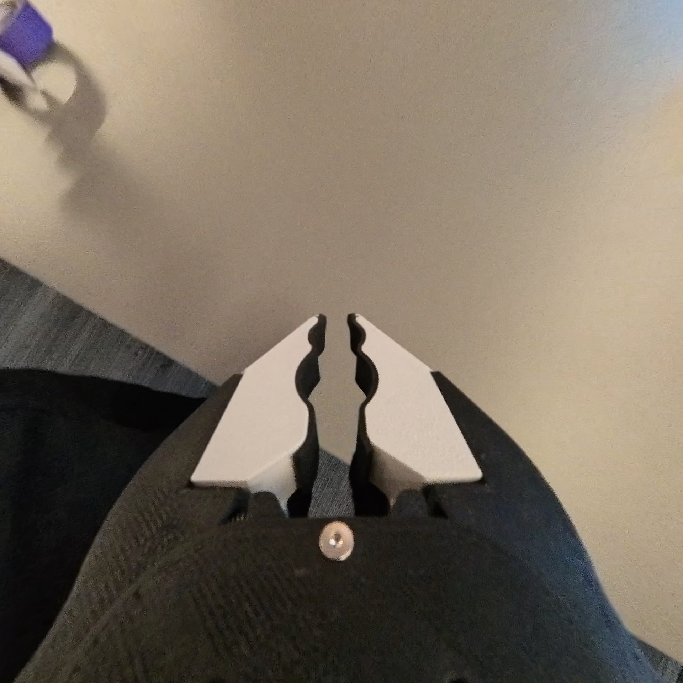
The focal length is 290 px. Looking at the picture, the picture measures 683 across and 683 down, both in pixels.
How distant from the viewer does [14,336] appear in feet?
3.741

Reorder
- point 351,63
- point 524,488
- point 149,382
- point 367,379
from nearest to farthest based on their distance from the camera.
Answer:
point 524,488 → point 367,379 → point 351,63 → point 149,382

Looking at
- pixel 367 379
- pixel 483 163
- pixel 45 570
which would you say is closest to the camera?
pixel 367 379

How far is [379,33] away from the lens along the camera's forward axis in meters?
0.296

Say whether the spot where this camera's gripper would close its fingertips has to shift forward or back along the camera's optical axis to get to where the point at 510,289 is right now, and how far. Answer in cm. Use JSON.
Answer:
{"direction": "forward", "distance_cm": 9.0}

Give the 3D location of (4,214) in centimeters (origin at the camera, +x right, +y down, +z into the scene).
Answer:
(-35.7, -13.4, 30.3)

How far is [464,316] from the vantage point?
243 mm

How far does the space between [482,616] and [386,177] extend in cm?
30.1

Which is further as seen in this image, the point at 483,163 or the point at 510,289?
the point at 483,163

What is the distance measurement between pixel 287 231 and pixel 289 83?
0.543 ft

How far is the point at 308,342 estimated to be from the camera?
10.9 cm

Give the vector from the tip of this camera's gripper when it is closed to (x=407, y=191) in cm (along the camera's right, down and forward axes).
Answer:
(6.3, -12.5, 11.2)

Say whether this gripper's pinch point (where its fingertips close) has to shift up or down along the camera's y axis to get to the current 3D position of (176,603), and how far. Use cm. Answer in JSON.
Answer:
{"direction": "down", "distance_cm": 5.3}

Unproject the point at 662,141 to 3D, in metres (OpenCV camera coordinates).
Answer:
(0.281, -0.175, 0.251)

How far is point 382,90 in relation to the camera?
0.285 metres

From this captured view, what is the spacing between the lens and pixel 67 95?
0.322 meters

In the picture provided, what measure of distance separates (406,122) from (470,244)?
13.9cm

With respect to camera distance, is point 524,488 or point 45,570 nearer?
point 524,488

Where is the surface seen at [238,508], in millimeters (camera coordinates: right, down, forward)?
(-22, 35, 60)

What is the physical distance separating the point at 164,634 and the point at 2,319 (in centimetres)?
175.2

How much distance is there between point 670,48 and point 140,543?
0.505m

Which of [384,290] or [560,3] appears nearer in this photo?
[384,290]

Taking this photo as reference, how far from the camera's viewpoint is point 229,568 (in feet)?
0.154

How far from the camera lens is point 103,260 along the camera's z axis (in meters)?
0.284

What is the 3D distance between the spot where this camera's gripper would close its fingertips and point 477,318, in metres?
0.147

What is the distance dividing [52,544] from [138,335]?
0.530 feet

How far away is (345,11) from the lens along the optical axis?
0.304 meters
